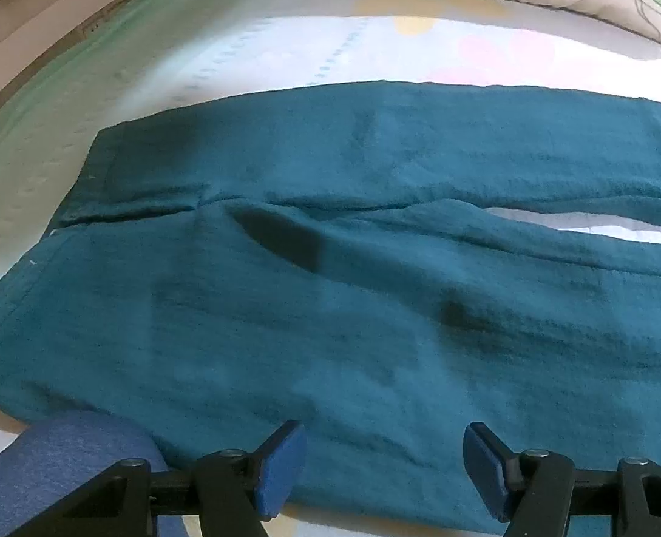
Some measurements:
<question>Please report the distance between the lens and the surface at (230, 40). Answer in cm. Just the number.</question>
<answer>59</answer>
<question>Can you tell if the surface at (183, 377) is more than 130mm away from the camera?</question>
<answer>yes</answer>
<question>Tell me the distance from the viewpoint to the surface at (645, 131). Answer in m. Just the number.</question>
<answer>0.36</answer>
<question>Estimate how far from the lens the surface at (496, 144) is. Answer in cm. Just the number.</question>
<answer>36</answer>
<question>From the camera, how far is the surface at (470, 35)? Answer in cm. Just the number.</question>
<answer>53</answer>
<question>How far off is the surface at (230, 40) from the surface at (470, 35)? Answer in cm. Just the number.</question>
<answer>33</answer>
